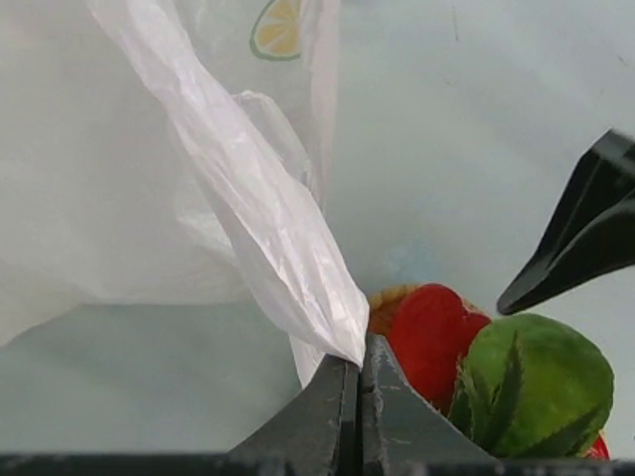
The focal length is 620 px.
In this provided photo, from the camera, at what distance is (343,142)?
42.0 cm

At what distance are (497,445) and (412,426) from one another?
0.171m

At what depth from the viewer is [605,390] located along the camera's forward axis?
0.259 m

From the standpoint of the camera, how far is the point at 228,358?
356mm

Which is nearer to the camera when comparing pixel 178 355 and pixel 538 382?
pixel 538 382

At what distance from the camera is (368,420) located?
0.094 meters

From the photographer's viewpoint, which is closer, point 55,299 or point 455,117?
point 55,299

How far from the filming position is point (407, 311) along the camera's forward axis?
33.9 cm

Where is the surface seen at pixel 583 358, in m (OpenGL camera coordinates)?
(0.118, -0.053, -0.260)

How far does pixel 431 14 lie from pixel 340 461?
44.9 centimetres

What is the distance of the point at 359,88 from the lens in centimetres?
43.6

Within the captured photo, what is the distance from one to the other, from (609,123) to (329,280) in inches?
17.28

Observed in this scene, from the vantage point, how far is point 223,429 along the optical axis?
343 mm

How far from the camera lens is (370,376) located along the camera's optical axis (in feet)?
0.381

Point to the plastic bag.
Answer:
[32,134]

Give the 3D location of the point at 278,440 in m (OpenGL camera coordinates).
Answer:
(-0.005, -0.029, -0.085)

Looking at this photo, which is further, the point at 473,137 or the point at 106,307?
the point at 473,137

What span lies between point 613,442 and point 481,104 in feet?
0.856
